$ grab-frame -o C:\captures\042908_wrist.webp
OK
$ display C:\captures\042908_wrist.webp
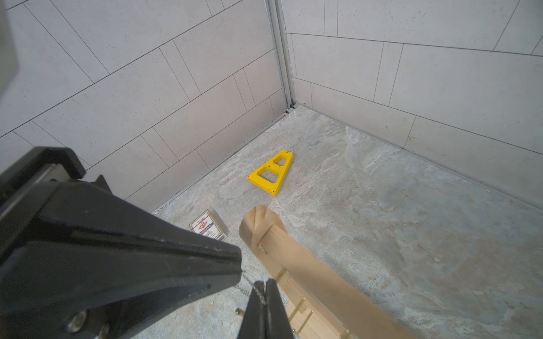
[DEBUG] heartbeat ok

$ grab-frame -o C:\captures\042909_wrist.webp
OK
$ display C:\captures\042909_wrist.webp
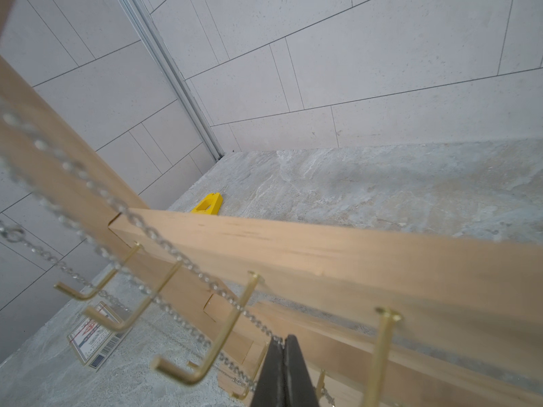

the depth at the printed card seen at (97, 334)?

about 32.9 cm

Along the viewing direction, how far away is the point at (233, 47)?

about 49.3 cm

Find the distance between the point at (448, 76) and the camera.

about 32.1 cm

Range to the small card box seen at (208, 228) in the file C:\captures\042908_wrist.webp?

about 45.6 cm

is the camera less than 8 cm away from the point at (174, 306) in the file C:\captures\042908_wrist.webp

no

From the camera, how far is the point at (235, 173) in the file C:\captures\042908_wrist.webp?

about 56.1 cm

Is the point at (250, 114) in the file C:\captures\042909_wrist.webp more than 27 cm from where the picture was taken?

yes

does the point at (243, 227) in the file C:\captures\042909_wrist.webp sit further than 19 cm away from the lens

no

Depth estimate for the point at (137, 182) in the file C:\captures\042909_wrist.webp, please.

about 60.2 cm

